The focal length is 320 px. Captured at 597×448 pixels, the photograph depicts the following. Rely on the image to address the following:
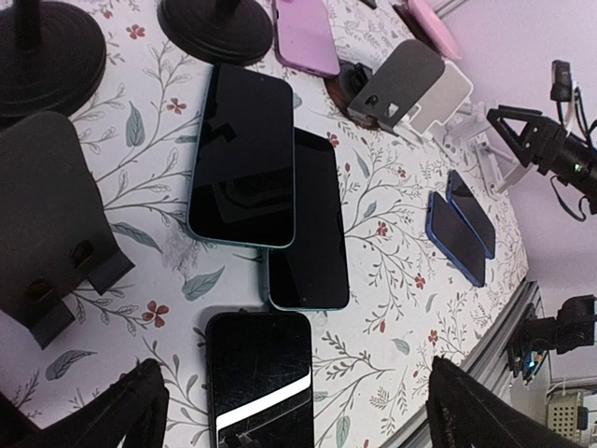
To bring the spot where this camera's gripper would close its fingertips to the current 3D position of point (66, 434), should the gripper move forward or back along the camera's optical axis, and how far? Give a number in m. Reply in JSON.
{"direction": "back", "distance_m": 0.046}

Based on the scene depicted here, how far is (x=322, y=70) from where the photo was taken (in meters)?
0.293

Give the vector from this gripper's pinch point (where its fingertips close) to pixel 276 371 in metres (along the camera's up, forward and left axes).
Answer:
(-0.042, 0.089, 0.012)

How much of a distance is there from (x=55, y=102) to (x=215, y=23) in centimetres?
14.6

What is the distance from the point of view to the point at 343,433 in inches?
8.09

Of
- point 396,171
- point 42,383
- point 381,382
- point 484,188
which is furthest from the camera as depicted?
point 484,188

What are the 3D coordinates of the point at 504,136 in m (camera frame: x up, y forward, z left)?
(0.099, 0.317, -0.250)

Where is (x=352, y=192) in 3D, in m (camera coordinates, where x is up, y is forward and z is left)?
(0.024, 0.284, -0.051)

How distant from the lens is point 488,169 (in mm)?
539

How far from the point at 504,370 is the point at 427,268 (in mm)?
275

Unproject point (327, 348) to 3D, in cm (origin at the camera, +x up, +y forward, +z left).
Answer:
(-9.5, 22.1, -2.4)

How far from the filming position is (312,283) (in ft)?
0.710

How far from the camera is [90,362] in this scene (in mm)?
132

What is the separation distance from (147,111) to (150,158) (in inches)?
1.41

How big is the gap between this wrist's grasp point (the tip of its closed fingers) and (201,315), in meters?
0.100

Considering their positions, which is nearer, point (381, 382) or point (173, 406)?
point (173, 406)

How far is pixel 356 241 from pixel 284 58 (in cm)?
18.2

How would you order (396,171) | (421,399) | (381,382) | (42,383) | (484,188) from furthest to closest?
(484,188), (396,171), (421,399), (381,382), (42,383)

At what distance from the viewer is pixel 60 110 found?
0.482 ft

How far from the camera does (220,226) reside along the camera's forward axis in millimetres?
188

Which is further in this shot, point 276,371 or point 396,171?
point 396,171

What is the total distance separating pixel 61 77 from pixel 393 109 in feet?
0.967

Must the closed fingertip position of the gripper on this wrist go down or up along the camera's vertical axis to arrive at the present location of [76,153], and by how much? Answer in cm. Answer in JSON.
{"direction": "up", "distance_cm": 7.6}

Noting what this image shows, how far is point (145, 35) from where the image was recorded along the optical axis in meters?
0.203

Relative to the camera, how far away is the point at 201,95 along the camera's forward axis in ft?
0.721

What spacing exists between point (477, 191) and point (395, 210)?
0.872ft

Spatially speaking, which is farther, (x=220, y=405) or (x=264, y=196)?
(x=264, y=196)
